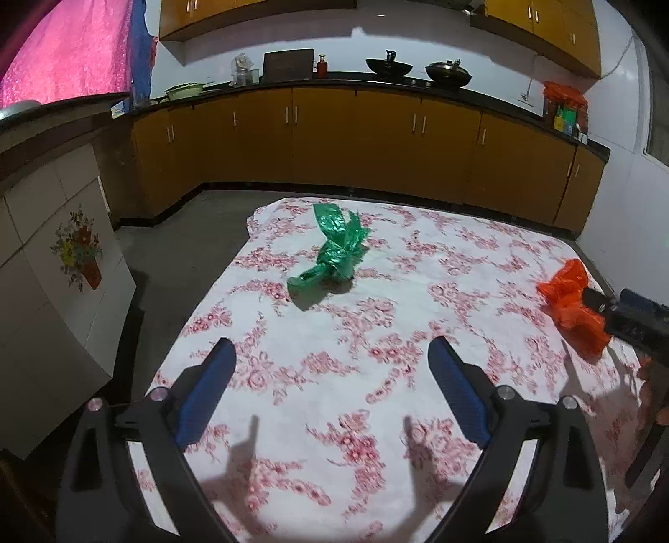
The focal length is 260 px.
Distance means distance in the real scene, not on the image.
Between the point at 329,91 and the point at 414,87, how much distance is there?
0.493 meters

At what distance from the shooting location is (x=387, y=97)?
3.886 ft

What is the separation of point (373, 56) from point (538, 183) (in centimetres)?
149.9

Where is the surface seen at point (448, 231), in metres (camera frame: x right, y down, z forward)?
(0.161, -0.058, 0.332)

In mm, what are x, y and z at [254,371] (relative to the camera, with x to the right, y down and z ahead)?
(-57, 72, 173)

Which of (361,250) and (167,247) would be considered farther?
(167,247)

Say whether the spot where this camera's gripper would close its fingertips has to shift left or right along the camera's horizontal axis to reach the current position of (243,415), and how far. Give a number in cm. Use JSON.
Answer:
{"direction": "left", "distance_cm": 5.9}

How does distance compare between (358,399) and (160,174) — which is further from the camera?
(160,174)

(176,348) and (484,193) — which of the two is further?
(484,193)

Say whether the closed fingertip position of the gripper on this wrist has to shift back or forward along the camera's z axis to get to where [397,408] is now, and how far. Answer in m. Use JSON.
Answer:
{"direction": "forward", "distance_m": 0.022}

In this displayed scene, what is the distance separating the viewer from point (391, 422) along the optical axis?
14.4cm

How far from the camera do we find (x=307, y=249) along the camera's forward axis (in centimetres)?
29.3

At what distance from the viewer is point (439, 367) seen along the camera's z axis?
97mm

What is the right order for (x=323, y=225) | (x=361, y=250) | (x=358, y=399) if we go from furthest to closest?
1. (x=361, y=250)
2. (x=323, y=225)
3. (x=358, y=399)

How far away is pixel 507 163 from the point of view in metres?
1.239

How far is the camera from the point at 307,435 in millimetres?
137

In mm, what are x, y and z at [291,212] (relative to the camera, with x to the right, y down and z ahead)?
(-60, -89, 366)

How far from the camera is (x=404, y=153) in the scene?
1.383 m

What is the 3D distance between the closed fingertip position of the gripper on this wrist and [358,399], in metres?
0.061

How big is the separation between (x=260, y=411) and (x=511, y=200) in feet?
6.089

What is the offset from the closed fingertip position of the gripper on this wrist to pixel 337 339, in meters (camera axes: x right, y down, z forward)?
(0.004, 0.018, 0.067)

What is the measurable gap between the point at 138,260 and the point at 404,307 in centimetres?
141.5

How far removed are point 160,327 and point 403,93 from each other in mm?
1641

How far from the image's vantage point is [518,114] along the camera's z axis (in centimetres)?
102.0

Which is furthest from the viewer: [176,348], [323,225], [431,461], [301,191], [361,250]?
[301,191]

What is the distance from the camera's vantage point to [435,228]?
0.337 meters

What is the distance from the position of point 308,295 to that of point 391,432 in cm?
13.9
